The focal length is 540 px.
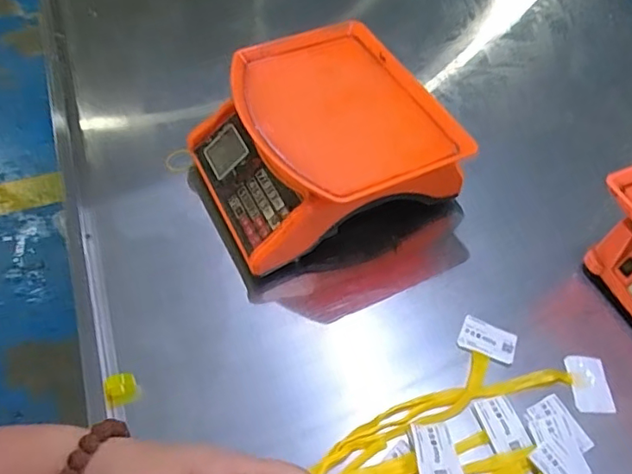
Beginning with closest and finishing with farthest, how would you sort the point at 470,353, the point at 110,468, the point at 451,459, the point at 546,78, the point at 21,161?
the point at 110,468, the point at 451,459, the point at 470,353, the point at 546,78, the point at 21,161

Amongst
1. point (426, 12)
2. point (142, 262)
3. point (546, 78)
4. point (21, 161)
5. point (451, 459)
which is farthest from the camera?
point (21, 161)

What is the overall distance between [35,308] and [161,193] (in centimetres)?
108.3

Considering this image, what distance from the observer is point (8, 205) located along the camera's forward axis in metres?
1.868

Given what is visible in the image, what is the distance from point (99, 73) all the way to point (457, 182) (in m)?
0.740

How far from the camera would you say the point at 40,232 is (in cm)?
178.1

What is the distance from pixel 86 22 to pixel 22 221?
1.022 metres

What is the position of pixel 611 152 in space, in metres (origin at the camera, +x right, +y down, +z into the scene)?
(0.447, -0.128, 0.804)

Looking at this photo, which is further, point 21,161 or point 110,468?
point 21,161

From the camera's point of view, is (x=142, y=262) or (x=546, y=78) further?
(x=546, y=78)

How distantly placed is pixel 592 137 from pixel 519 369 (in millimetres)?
437

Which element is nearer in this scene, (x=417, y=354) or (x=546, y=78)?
(x=417, y=354)

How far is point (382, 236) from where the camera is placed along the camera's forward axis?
718mm

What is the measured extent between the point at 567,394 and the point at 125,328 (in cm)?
49.9

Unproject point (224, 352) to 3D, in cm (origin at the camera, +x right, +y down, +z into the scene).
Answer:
(-9.9, 12.4, 58.5)

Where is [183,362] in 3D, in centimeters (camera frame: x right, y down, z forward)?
(-14.3, 13.5, 58.9)

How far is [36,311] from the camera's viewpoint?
5.325 ft

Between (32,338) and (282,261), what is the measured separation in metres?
1.292

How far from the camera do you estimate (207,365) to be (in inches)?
22.78

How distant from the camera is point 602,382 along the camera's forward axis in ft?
1.869

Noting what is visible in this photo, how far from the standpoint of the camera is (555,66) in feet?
2.983

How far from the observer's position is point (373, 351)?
0.616 m

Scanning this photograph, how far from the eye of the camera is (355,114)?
664 mm
